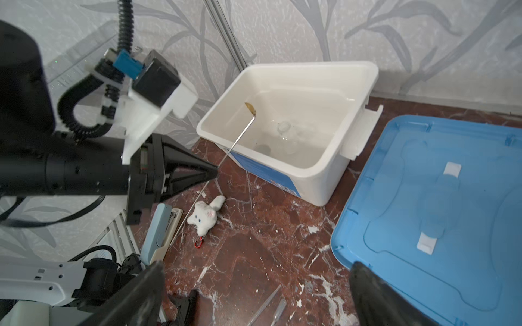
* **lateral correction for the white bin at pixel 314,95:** Right.
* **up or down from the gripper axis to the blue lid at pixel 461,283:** Down.
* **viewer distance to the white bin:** 432 mm.
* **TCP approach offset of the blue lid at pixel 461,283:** 93 mm.
